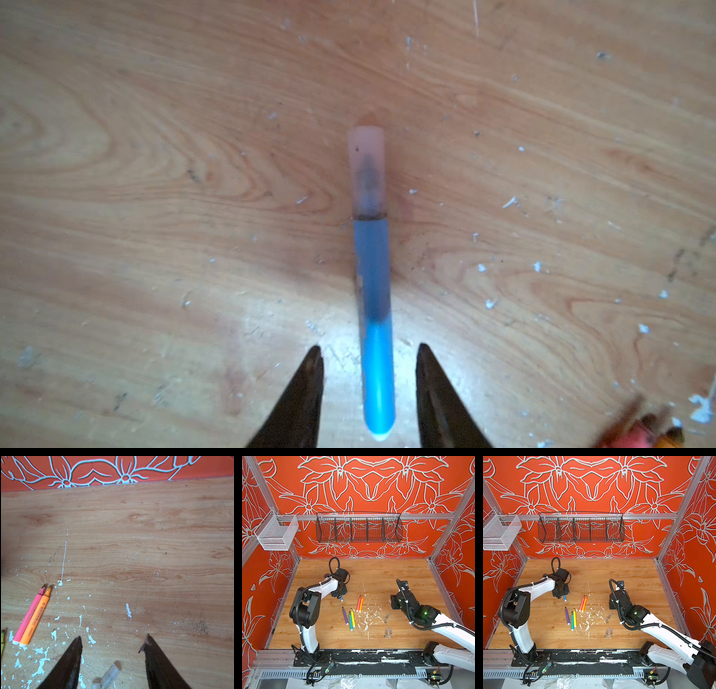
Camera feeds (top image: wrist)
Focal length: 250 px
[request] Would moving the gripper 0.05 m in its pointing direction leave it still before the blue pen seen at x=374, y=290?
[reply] No
